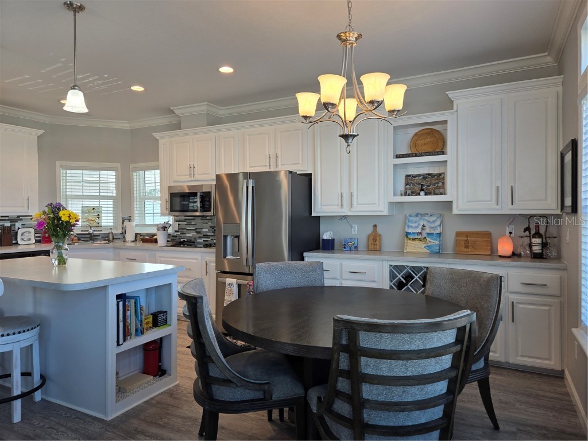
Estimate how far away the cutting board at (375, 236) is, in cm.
430.6
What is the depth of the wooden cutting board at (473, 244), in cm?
384.0
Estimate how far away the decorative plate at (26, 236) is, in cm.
528.8
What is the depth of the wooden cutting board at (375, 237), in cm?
430.6
